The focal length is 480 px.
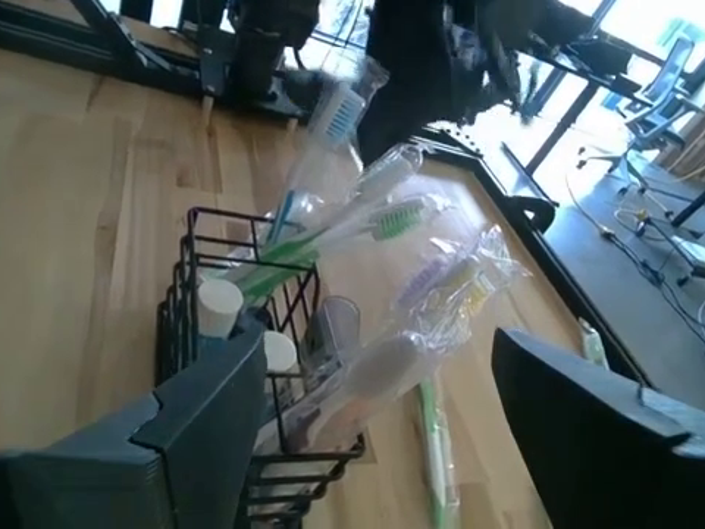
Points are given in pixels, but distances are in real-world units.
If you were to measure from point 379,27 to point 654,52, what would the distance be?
460.8 centimetres

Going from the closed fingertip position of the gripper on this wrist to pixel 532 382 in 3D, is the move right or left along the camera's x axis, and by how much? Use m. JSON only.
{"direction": "right", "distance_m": 0.025}

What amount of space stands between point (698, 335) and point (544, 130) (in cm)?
178.1

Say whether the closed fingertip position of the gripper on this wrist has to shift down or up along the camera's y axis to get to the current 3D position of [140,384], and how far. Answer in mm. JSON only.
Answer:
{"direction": "down", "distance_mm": 55}

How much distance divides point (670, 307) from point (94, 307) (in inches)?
127.30

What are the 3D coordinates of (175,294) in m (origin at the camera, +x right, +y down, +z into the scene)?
(-0.107, 0.018, 0.283)

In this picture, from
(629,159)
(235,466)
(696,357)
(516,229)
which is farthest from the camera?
(629,159)

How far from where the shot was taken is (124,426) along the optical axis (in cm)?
6.2

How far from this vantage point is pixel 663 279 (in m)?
3.047

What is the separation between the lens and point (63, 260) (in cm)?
32.4

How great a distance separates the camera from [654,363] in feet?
7.535

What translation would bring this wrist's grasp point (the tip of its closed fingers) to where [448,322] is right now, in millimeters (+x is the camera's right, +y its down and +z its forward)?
(26, 2, 60)

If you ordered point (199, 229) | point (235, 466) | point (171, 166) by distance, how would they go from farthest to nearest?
point (171, 166), point (199, 229), point (235, 466)

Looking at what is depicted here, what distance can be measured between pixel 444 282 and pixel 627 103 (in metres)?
4.233

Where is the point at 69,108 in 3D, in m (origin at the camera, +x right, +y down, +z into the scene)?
(-0.272, -0.150, 0.446)

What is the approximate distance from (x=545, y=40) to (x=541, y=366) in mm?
2868

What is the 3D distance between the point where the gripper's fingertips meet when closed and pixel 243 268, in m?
0.174

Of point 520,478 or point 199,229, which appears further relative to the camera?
point 199,229

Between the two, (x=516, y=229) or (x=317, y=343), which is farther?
(x=516, y=229)

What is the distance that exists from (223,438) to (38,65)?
0.546 m

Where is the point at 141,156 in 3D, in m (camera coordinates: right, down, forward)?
(-0.198, -0.101, 0.439)

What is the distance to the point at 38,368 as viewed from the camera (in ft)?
0.876

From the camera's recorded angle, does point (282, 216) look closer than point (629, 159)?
Yes

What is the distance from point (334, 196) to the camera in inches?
10.22

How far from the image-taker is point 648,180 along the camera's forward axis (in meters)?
3.877

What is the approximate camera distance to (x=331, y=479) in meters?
0.212

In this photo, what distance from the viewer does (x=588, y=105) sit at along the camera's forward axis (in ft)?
11.663
